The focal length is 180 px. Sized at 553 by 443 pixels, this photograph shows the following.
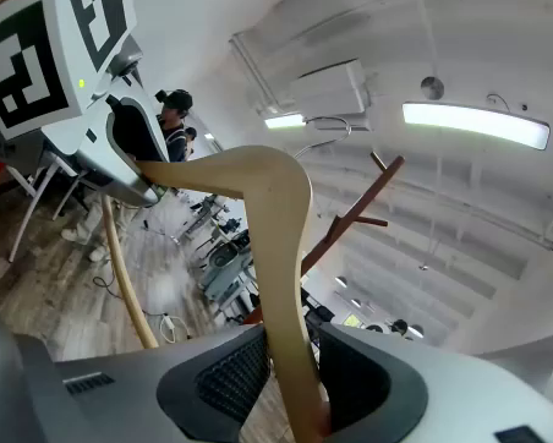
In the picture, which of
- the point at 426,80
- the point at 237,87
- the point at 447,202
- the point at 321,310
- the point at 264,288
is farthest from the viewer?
the point at 237,87

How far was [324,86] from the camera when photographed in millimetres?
1595

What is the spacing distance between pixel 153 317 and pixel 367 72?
3.205m

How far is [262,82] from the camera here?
2.186 m

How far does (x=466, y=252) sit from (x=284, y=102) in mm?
3963

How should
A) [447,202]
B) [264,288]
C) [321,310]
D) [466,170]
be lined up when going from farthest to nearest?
[321,310]
[447,202]
[466,170]
[264,288]

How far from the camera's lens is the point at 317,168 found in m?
4.003

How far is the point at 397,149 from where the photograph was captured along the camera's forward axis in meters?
2.224

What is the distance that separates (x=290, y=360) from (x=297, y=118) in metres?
2.794

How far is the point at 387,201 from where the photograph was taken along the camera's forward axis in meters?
3.294

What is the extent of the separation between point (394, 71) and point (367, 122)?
59.6 cm

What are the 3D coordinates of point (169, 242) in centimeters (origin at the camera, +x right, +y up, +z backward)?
(-192.5, -36.4, -312.9)

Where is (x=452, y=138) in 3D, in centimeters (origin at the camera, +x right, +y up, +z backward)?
(193.4, 97.8, -144.8)

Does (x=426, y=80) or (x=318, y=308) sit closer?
(x=426, y=80)

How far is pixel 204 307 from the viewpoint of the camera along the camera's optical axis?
2.349 m

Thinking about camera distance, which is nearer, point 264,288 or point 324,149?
point 264,288

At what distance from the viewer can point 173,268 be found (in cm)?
252.7

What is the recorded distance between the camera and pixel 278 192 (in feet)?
0.359

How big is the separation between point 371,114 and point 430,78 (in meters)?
0.760

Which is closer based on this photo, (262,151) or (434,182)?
(262,151)

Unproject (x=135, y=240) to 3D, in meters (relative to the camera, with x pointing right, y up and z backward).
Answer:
(-1.880, -0.228, -2.184)

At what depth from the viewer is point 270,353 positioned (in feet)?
0.296

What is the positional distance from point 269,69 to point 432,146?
2.660 meters
